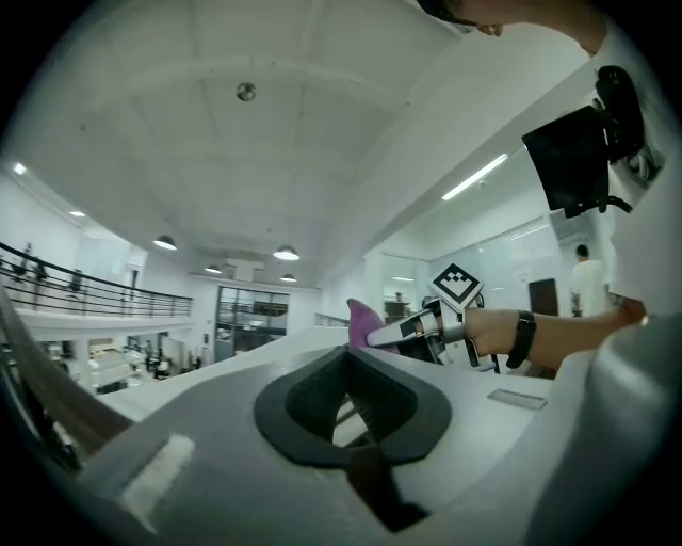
How far does the cloth near (x=361, y=321) lie from the point of view of this shot? Give it in feet. Roughly 0.9 feet.
Please tell me the depth of the point at (x=223, y=320) as seen from the camera. Give it in feet. The depth is 20.5 feet.
Is the point at (x=379, y=245) or is the point at (x=268, y=303) the farther one from the camera? I think the point at (x=268, y=303).
